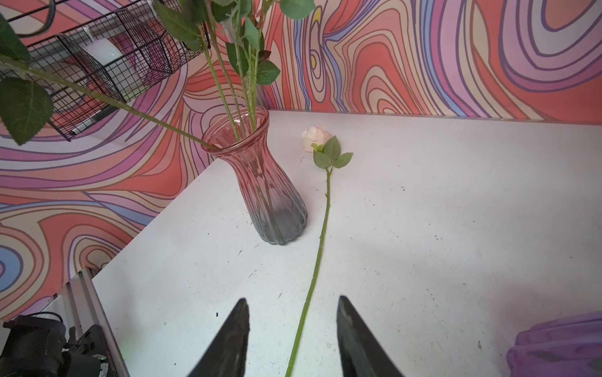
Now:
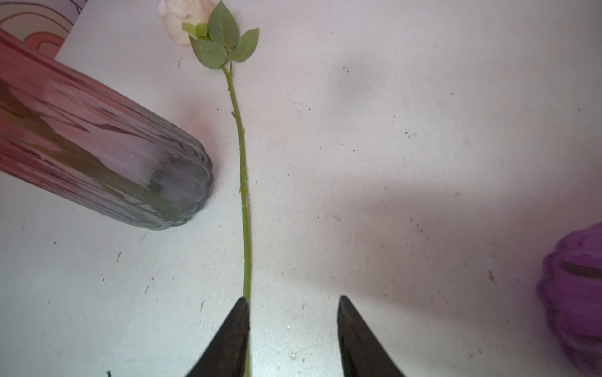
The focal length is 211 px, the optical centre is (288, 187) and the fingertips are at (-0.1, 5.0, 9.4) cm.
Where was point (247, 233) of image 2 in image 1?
[317, 263]
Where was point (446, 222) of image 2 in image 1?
[452, 299]
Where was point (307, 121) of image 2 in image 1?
[371, 211]
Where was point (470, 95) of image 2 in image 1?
[486, 225]
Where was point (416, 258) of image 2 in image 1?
[425, 315]
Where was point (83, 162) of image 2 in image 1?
[258, 194]
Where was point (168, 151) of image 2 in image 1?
[287, 204]
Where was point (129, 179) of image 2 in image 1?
[271, 210]
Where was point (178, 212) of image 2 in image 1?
[284, 236]
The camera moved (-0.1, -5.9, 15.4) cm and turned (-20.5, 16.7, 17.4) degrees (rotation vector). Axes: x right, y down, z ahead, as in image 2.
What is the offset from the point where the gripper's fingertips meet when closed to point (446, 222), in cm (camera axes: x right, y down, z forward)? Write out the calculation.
Same point in image 1: (452, 299)
Lens distortion: small
Without the rotation = (452, 299) rotated by (20.5, -16.7, -17.4) degrees = (372, 173)
Parallax in x = 372 − 446 = -74 px
Pixels from centre = 372 − 288 = 84 px
Depth = (focal length × move right − pixels from centre × move ahead) ÷ parallax = (211 × (-0.1) − 84 × 15.4) ÷ (-74) = (-21.1 − 1293.6) ÷ (-74) = -1314.7 ÷ (-74) = 17.8 cm
Right of the camera = (x − centre x) × depth ÷ focal length = (446 − 288) × 17.8 ÷ 211 = 13.3 cm
Down from the camera = (y − centre y) × depth ÷ focal length = (222 − 187) × 17.8 ÷ 211 = 3.0 cm
Offset = (right, down, depth) − fingertips = (13.3, 3.0, 17.8) − (-0.1, 5.0, 9.4) = (13.4, -2.0, 8.4) cm
Is that point where the fingertips would close? no
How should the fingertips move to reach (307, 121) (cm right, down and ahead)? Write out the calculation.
Same point in image 1: (371, 211)
Lens distortion: small
Without the rotation = (371, 211) rotated by (20.5, -16.7, -17.4) degrees = (300, 120)
Parallax in x = 300 − 307 = -7 px, too small to triangulate
Estimated depth ≈ 23.6 cm
Right of the camera ≈ 2.1 cm
Down from the camera ≈ -7.0 cm
Offset = (right, down, depth) − fingertips = (2.1, -7.0, 23.6) − (-0.1, 5.0, 9.4) = (2.2, -12.0, 14.2) cm
Is that point where the fingertips would close? no
